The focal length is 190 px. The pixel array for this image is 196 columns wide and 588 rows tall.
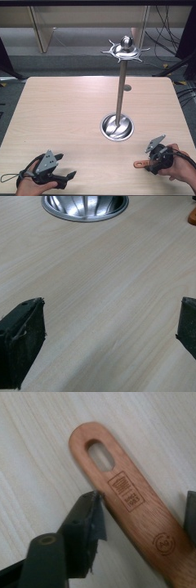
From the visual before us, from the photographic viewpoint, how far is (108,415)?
0.117m

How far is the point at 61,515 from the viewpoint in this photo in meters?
0.117

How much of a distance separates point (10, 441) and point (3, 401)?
0.025m

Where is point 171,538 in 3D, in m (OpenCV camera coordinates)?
(0.035, 0.023, 0.087)

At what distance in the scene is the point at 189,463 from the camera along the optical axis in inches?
4.27

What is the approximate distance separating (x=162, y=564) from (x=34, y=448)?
9.9cm

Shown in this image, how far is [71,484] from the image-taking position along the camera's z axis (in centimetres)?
11.8

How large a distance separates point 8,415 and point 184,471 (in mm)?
112

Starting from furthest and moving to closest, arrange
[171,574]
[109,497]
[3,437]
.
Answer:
[3,437]
[109,497]
[171,574]

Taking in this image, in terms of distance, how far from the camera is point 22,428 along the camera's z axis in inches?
4.88

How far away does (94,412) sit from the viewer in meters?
0.118

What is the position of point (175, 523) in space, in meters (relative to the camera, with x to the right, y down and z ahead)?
(0.037, 0.016, 0.088)

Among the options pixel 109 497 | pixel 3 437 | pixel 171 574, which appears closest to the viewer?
pixel 171 574

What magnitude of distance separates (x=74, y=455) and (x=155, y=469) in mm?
48

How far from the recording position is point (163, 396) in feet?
0.370

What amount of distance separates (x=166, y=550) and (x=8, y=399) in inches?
5.05

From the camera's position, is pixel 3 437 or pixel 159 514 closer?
pixel 159 514

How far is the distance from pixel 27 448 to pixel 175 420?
9.1 cm

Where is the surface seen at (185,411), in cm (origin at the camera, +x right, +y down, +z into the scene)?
(5.3, -4.8, 11.0)

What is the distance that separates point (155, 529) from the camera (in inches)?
3.91

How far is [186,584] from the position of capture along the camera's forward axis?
0.254ft

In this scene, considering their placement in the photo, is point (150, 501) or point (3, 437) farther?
point (3, 437)

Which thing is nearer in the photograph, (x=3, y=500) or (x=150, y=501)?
(x=150, y=501)
